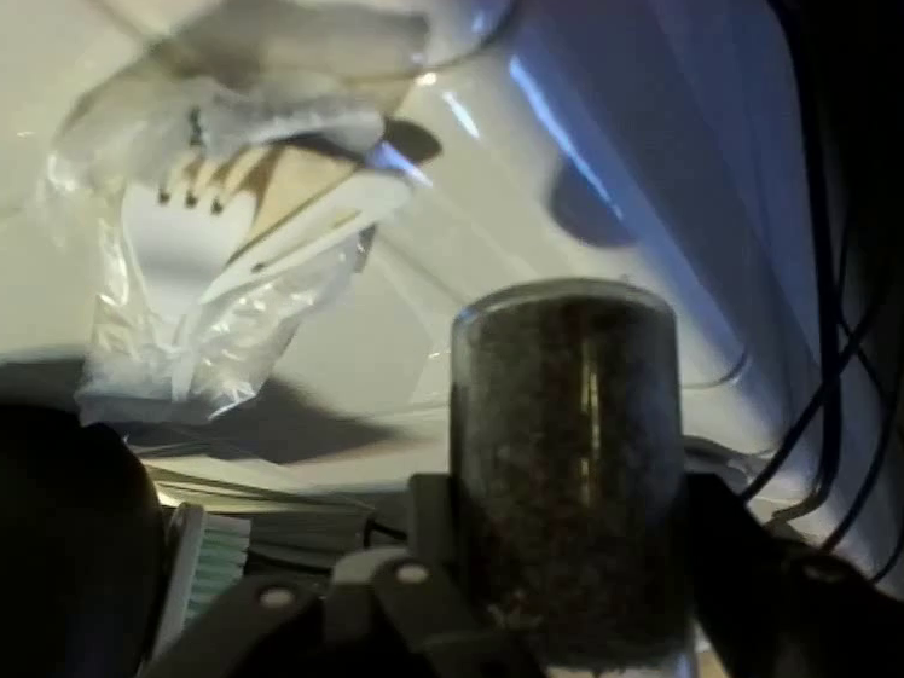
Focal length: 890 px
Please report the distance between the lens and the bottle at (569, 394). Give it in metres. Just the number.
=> 0.145
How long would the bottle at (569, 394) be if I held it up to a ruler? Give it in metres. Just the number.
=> 0.063
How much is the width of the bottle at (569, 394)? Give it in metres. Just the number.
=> 0.039
